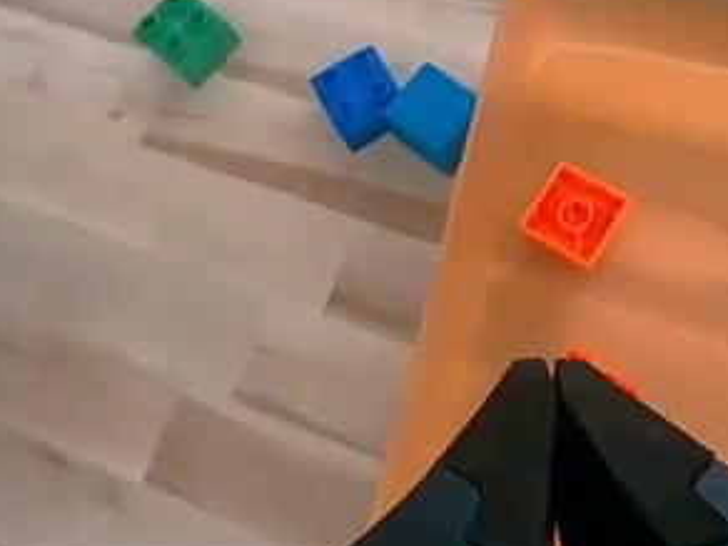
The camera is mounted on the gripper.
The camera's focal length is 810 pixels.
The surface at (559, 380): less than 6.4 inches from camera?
Yes.
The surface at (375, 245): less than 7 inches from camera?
No.
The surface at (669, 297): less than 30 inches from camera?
Yes.
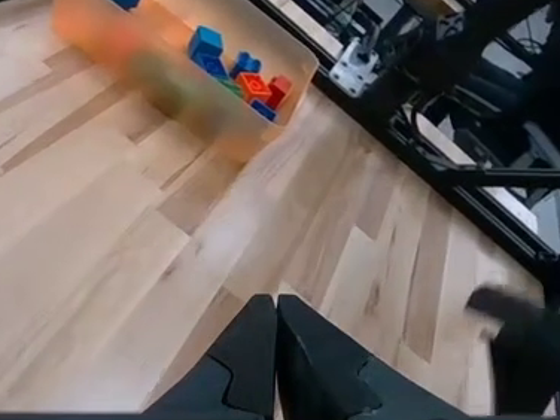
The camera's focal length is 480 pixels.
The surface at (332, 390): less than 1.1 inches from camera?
No.
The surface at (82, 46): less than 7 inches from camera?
No.
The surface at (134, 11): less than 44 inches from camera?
Yes.
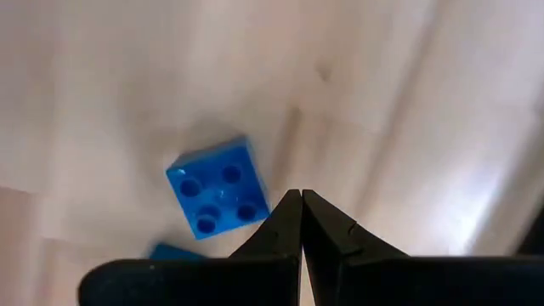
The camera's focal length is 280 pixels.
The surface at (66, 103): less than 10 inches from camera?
Yes.
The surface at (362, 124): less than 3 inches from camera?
No.
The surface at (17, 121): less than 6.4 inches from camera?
Yes.
